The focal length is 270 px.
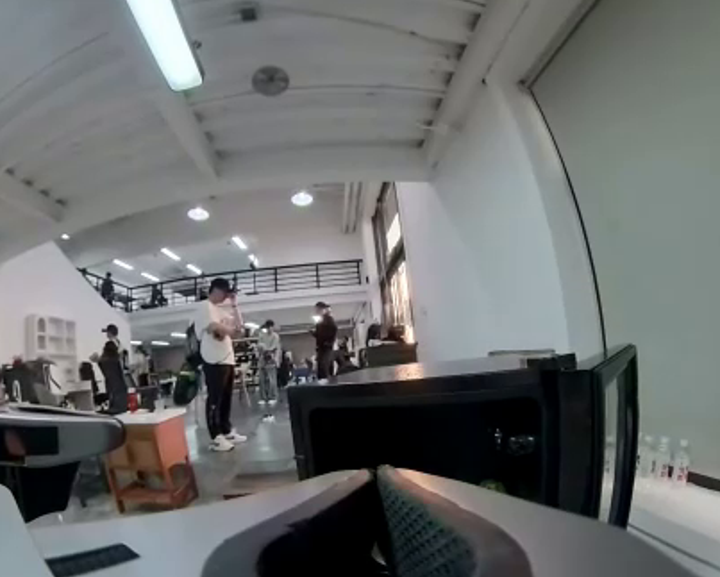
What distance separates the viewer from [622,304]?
3.211ft

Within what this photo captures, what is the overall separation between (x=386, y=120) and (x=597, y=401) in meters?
2.628

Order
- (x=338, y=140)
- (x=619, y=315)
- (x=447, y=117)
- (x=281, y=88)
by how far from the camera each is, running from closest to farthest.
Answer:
(x=619, y=315) < (x=281, y=88) < (x=447, y=117) < (x=338, y=140)

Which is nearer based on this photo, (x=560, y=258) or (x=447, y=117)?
(x=560, y=258)

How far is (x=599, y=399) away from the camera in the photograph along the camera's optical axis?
20.2cm

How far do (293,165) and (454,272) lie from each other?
176.1cm

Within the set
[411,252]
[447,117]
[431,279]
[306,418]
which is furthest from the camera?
[411,252]

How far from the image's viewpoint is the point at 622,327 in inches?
38.20

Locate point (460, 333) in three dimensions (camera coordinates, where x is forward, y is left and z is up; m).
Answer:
(2.263, -0.883, -0.379)

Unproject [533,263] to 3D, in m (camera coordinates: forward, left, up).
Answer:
(1.337, -0.943, 0.163)

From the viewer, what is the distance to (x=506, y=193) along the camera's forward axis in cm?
153.9

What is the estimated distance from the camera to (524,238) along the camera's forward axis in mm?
1406

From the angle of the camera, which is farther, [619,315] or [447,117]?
[447,117]

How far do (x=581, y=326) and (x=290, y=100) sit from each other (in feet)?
8.051

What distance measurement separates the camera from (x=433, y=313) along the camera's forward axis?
2.872 m

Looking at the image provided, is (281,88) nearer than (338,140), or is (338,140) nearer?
(281,88)

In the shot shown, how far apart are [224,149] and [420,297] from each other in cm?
260.8

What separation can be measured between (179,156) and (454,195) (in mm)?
2505

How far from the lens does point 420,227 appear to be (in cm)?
315.1

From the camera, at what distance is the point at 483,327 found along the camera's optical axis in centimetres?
186.9

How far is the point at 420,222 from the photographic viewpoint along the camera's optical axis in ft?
10.327

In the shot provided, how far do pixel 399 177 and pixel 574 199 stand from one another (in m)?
1.702

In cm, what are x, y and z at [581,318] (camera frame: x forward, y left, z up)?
(108.7, -108.0, -11.2)
